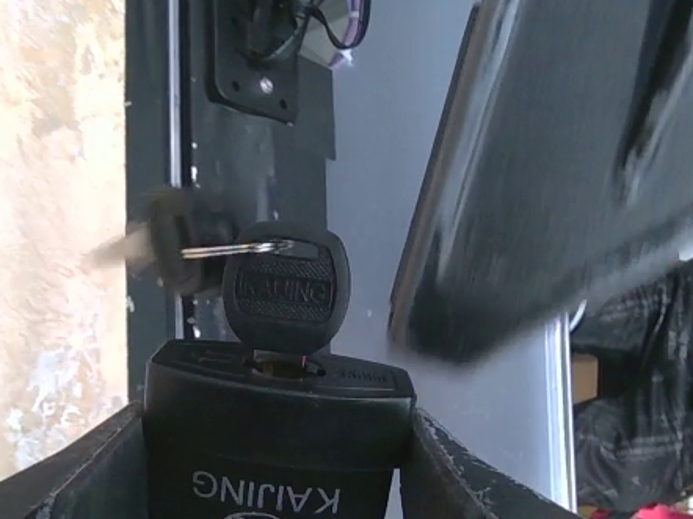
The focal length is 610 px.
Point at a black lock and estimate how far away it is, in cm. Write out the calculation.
Pixel: (275, 452)
Endpoints: (146, 391), (410, 420)
Size in pixels = √((410 - 146)² + (420 - 391)²) = 266 px
Real size ≈ 5.4 cm
Depth = focal length × real size / size in pixels = 610 × 5.4 / 266 = 12.4 cm
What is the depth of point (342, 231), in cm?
43.4
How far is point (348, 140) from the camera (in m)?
0.45
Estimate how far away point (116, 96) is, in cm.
31.4
